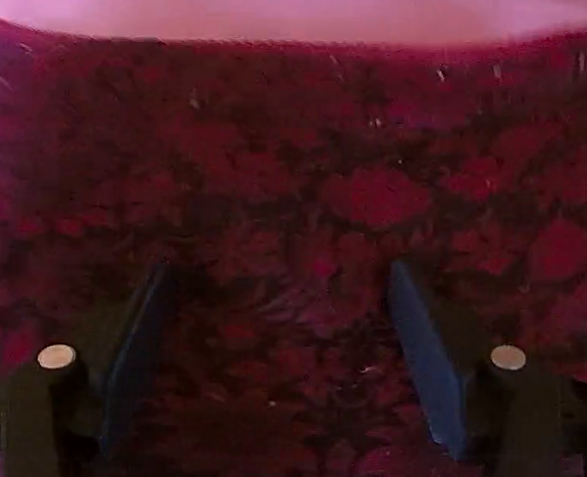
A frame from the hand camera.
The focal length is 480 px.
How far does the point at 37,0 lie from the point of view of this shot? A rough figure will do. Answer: 17 inches
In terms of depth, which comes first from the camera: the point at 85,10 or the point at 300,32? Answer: the point at 300,32
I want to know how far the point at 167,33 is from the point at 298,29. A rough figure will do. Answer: 4 inches
